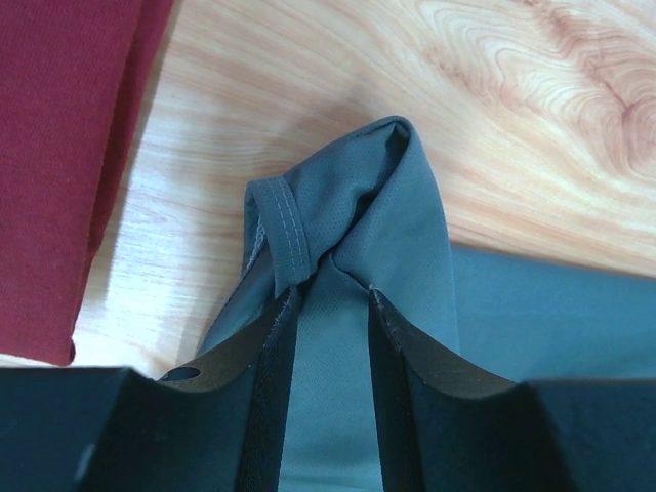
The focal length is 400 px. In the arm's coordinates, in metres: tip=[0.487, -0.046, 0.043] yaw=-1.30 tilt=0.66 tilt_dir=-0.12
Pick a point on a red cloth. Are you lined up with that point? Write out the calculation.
Red cloth: at (76, 56)
Where the gripper would land if it went straight down: (322, 291)
Error right in the picture: about -0.070 m
Error up in the picture: about 0.078 m
Picture right, in the arm's axes = (cos(yaw), sin(yaw)) = (cos(-1.30), sin(-1.30)) = (0.267, -0.964)
Picture up, in the arm's axes = (-sin(yaw), cos(yaw)) = (0.964, 0.267)
Move = error right * picture right + error up * picture up = -0.070 * (0.267, -0.964) + 0.078 * (0.964, 0.267) = (0.057, 0.088) m
Goal = tip + move = (0.487, -0.046) + (0.057, 0.088) = (0.544, 0.042) m
Distance to move = sqrt(0.057^2 + 0.088^2) = 0.105 m
Lined up (within 0.02 m)? 0.105 >= 0.02, so no
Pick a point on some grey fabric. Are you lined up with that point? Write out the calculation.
Grey fabric: at (352, 222)
Where the gripper would land if it went straight down: (322, 291)
Error right in the picture: about 0.011 m
Error up in the picture: about 0.028 m
Picture right, in the arm's axes = (cos(yaw), sin(yaw)) = (cos(-1.30), sin(-1.30)) = (0.267, -0.964)
Picture up, in the arm's axes = (-sin(yaw), cos(yaw)) = (0.964, 0.267)
Move = error right * picture right + error up * picture up = 0.011 * (0.267, -0.964) + 0.028 * (0.964, 0.267) = (0.030, -0.003) m
Goal = tip + move = (0.487, -0.046) + (0.030, -0.003) = (0.517, -0.049) m
Distance to move = sqrt(0.030^2 + (-0.003)^2) = 0.030 m
Lined up (within 0.02 m)? 0.030 >= 0.02, so no
